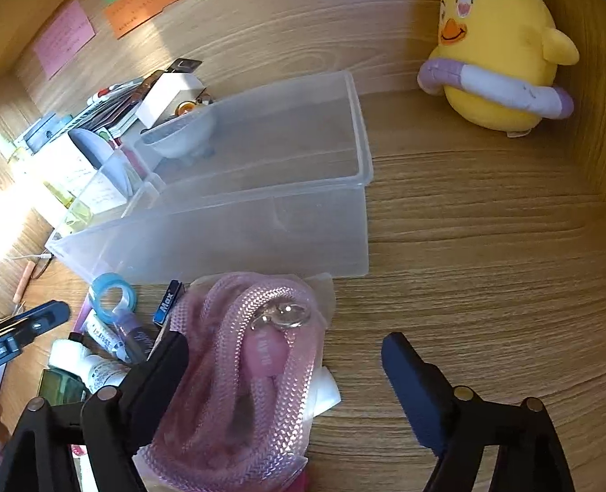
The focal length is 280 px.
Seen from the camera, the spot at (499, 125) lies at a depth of 19 cm.
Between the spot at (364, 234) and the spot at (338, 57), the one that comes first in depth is the spot at (364, 234).
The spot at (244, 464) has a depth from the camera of 7 cm.
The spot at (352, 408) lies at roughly 11 cm from the camera.
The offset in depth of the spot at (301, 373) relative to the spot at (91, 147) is -15 cm.
